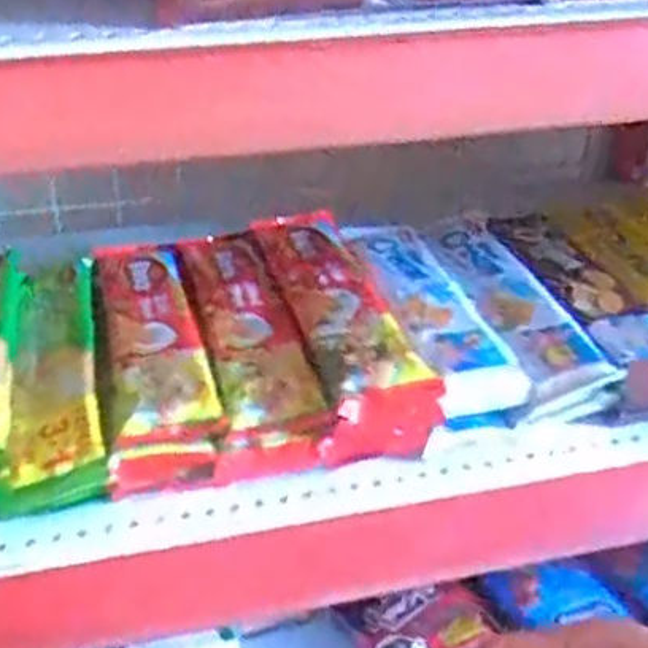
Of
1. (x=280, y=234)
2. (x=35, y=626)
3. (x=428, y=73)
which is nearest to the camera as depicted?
(x=428, y=73)

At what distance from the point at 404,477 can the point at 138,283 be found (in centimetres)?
21.1

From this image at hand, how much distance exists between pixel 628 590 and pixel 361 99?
1.431ft

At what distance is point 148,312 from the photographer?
55.2 cm

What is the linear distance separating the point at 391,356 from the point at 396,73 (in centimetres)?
16.4

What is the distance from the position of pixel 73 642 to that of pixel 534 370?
272 mm

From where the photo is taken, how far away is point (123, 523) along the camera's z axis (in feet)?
1.51

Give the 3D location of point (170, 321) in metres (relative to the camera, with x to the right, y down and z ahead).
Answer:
(-0.090, -0.002, 0.543)

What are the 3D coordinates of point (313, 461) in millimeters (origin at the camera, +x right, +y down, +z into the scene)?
(-5, 70, 488)

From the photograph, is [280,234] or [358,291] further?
[280,234]

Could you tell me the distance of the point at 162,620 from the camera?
1.515 ft

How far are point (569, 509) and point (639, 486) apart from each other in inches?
1.68

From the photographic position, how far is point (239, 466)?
0.48 meters

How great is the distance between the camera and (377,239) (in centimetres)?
64.0

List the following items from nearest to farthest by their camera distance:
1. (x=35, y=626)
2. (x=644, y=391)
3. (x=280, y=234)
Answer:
(x=35, y=626), (x=644, y=391), (x=280, y=234)

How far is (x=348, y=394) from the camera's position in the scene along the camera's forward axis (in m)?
0.47

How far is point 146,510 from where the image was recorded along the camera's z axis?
46.5cm

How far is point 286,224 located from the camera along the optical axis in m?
0.62

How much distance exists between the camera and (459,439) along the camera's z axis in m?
0.51

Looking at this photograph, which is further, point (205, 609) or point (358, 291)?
point (358, 291)

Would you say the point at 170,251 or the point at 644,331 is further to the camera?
the point at 170,251

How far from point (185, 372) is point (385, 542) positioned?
5.33 inches

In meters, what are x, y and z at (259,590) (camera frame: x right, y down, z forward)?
(-0.032, 0.130, 0.471)
